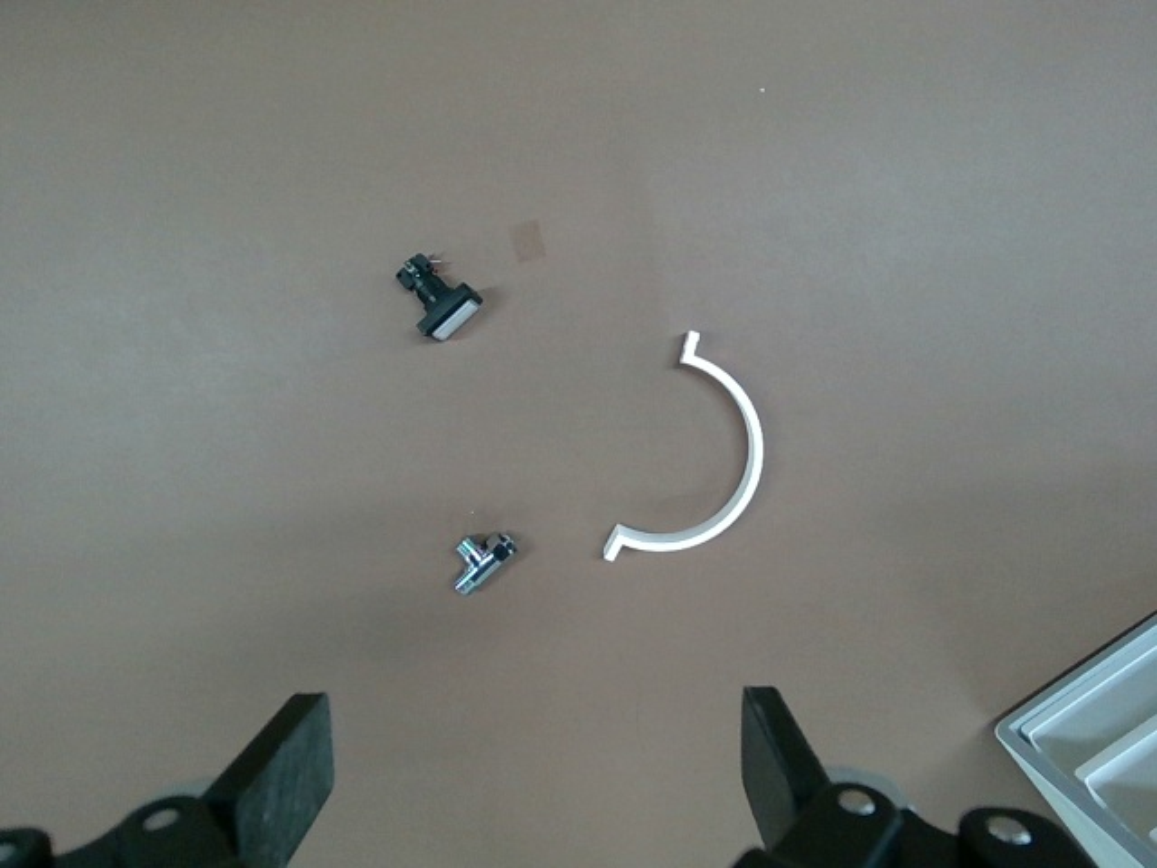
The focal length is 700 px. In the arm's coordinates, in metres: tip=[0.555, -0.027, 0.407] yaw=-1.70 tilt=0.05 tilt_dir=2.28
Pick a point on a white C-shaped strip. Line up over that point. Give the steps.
White C-shaped strip: pixel (705, 532)
Going straight down, the gripper lands at: (590, 453)
Error right in the image ~ 0.093 m
Error up in the image ~ -0.065 m
Image right, in the arm's axes = (cos(yaw), sin(yaw)) = (cos(-1.70), sin(-1.70)) = (-0.129, -0.992)
Image up, in the arm's axes = (-sin(yaw), cos(yaw)) = (0.992, -0.129)
Move = error right * image right + error up * image up = 0.093 * (-0.129, -0.992) + (-0.065) * (0.992, -0.129) = (-0.076, -0.084) m
Target = tip + move = (0.555, -0.027) + (-0.076, -0.084) = (0.479, -0.111) m
Length of the move = sqrt((-0.076)**2 + (-0.084)**2) = 0.113 m
Lined up before moving (within 0.02 m)? 0.113 >= 0.02, so no
